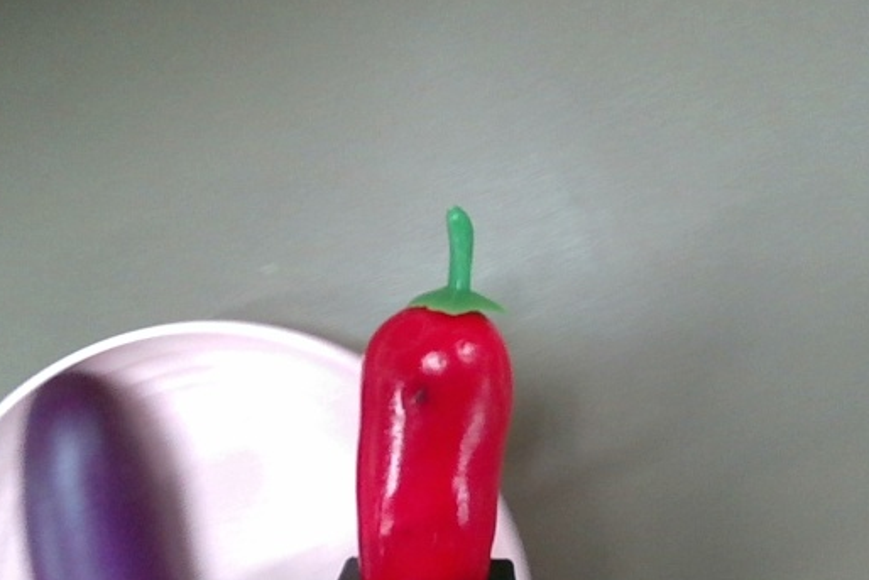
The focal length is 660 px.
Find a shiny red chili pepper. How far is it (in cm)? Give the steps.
Position in the image: (433, 479)
Edge pixels: (358, 475), (500, 482)
Span in pixels = √((500 − 358)² + (482 − 475)²) = 142 px
Physical span ≈ 2.9 cm
Distance = focal length × physical span / span in pixels = 660 × 2.9 / 142 = 13.5 cm
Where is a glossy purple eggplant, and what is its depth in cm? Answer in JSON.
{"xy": [92, 552], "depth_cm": 19.2}
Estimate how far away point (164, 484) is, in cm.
21.7
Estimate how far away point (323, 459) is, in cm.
21.8
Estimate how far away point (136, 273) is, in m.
0.23
